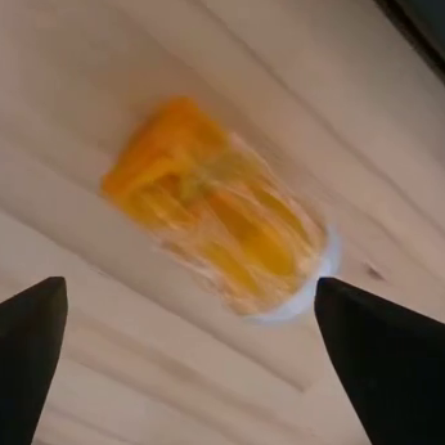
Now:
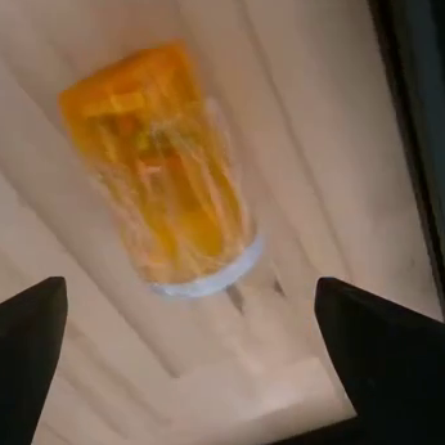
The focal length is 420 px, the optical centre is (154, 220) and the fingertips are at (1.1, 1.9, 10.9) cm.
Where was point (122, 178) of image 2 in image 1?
[178, 233]
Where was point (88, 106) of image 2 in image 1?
[130, 179]
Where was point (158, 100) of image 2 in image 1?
[187, 154]
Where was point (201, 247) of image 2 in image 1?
[274, 270]
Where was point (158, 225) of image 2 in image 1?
[227, 263]
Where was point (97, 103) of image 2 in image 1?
[134, 178]
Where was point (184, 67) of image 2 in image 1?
[200, 118]
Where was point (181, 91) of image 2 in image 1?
[207, 139]
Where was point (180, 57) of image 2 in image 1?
[191, 111]
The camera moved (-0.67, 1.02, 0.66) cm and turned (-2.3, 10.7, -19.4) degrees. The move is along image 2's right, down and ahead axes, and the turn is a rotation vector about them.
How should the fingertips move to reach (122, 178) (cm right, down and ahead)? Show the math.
Same point in image 1: (178, 233)
Lens distortion: small
With the camera's turn undone = (178, 233) rotated by (2.3, -10.7, 19.4) degrees = (98, 210)
Parallax in y = 210 - 178 = 32 px
Pixels from centre = 210 - 220 = -10 px
Depth = (focal length * move down - pixels from centre * move ahead) / parallax = (420 * 1.02 - (-10) * 0.66) / 32 = (428.4 - (-6.6)) / 32 = 435 / 32 = 13.6 cm
Right of the camera = (x - centre x) * depth / focal length = (122 - 154) * 13.6 / 420 = -1.0 cm
Down from the camera = (y - centre y) * depth / focal length = (178 - 220) * 13.6 / 420 = -1.4 cm
From the fingertips = (right, down, depth) - fingertips = (-1.0, -1.4, 13.6) - (1.1, 1.9, 10.9) = (-2.1, -3.3, 2.7) cm
Between the fingers? no
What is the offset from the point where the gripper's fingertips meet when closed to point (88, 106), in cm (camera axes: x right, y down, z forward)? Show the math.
Same point in image 1: (130, 179)
Lens distortion: small
With the camera's turn undone = (130, 179) rotated by (2.3, -10.7, 19.4) degrees = (69, 142)
Parallax in y = 142 - 106 = 36 px
Pixels from centre = 142 - 220 = -78 px
Depth = (focal length * move down - pixels from centre * move ahead) / parallax = (420 * 1.02 - (-78) * 0.66) / 36 = (428.4 - (-51.48)) / 36 = 479.88 / 36 = 13.3 cm
Right of the camera = (x - centre x) * depth / focal length = (88 - 154) * 13.3 / 420 = -2.1 cm
Down from the camera = (y - centre y) * depth / focal length = (106 - 220) * 13.3 / 420 = -3.6 cm
From the fingertips = (right, down, depth) - fingertips = (-2.1, -3.6, 13.3) - (1.1, 1.9, 10.9) = (-3.2, -5.5, 2.4) cm
Between the fingers? no
